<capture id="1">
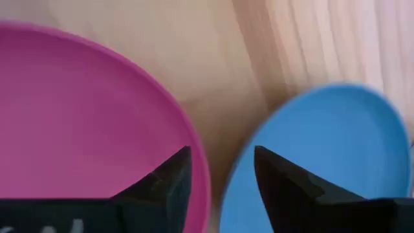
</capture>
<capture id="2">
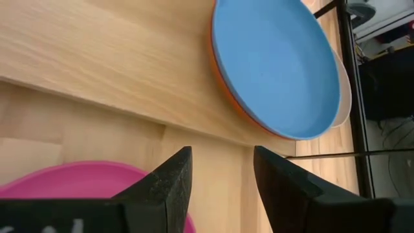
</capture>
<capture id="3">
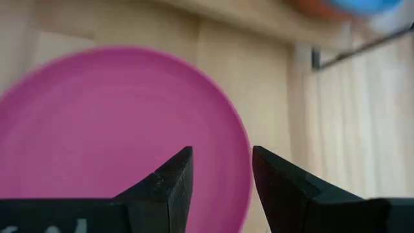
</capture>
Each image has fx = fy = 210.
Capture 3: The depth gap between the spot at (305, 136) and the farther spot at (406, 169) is 59 mm.
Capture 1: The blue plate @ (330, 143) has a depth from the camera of 209 mm.
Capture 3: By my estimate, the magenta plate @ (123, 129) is 181 mm from the camera.
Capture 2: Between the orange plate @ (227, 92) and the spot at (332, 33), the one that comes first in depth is the orange plate @ (227, 92).
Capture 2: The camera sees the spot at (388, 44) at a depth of 2647 mm.
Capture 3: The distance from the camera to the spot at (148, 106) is 190 mm.
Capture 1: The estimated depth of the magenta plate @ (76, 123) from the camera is 133 mm.
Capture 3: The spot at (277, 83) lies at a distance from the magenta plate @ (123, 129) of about 174 mm.
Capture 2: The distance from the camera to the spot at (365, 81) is 2047 mm.
